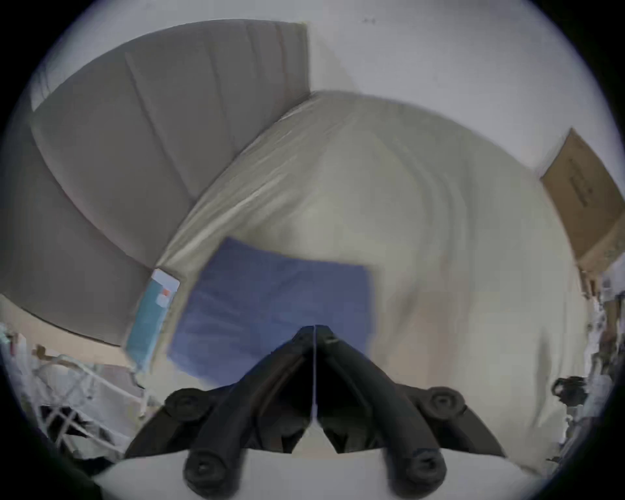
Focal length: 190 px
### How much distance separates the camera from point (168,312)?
21.7 cm

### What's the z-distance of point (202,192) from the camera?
34.4 cm

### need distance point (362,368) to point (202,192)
41.9 cm

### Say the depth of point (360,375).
6.1 cm

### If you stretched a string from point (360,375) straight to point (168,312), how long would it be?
29.0 cm

